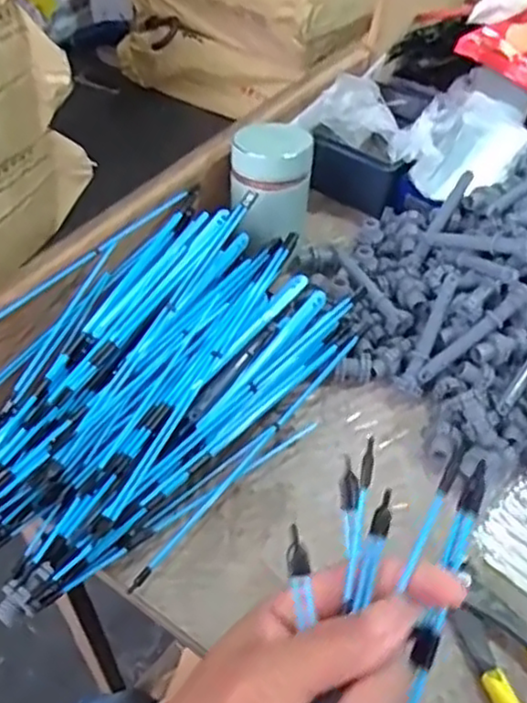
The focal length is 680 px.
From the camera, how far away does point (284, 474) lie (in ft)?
1.560

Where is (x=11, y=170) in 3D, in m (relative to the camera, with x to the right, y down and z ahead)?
(-0.587, -0.421, 1.554)

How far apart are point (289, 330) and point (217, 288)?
6.0 centimetres

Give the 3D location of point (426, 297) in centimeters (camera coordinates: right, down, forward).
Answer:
(12.4, -4.1, 54.2)

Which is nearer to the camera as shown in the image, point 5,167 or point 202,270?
point 202,270

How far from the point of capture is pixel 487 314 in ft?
1.655

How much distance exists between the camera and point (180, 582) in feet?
1.353

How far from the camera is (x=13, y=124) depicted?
4.823 ft

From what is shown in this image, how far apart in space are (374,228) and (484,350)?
16.4cm

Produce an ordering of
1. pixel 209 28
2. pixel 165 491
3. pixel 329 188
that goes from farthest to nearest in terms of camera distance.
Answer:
1. pixel 209 28
2. pixel 329 188
3. pixel 165 491

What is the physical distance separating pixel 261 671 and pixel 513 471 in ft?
0.930

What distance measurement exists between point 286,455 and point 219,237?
164mm

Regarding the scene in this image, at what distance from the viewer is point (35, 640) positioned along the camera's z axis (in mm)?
1105

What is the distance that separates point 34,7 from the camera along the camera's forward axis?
8.289ft

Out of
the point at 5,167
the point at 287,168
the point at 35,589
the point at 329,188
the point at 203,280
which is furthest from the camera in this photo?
the point at 5,167

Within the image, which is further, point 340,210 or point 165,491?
point 340,210

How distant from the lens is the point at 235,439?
464 mm

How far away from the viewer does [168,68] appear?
2258 mm

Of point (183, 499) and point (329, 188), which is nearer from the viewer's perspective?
point (183, 499)

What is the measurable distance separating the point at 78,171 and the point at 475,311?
56.96 inches

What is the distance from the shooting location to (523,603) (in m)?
0.414

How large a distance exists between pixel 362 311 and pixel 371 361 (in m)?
0.051

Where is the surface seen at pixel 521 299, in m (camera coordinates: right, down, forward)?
(0.180, -0.036, 0.502)
